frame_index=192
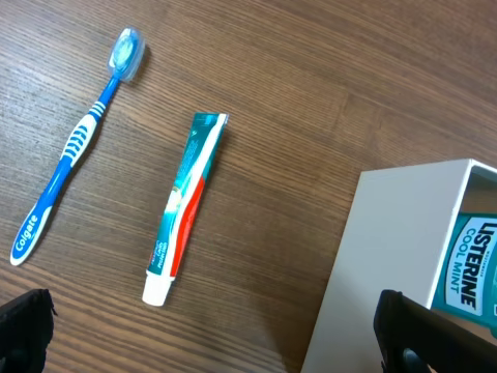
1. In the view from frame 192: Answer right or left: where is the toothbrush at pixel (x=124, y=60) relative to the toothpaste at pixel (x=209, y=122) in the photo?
left
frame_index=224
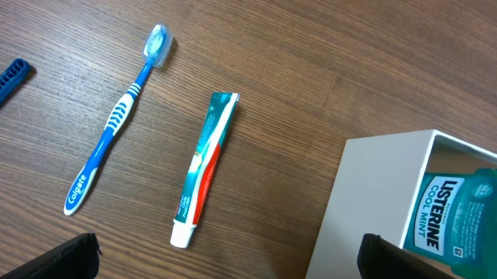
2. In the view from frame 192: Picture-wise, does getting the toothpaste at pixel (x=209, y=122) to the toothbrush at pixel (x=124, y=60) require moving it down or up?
up
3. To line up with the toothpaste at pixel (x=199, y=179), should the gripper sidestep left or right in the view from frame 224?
left
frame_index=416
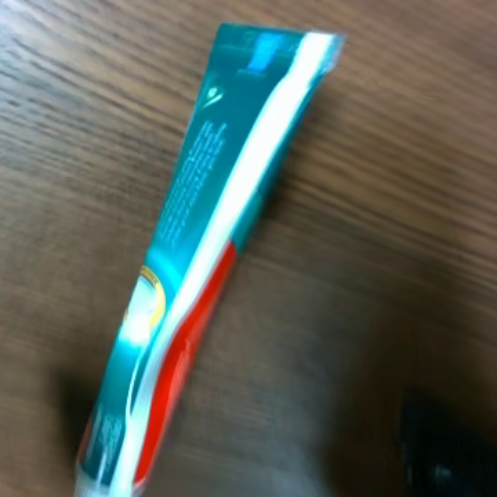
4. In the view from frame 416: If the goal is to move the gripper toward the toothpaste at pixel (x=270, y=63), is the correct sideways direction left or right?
right
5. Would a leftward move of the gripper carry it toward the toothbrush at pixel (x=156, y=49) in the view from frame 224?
Yes
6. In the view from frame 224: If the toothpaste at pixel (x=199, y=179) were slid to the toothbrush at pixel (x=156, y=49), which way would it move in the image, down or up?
up
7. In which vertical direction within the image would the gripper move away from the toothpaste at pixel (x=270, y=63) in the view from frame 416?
down
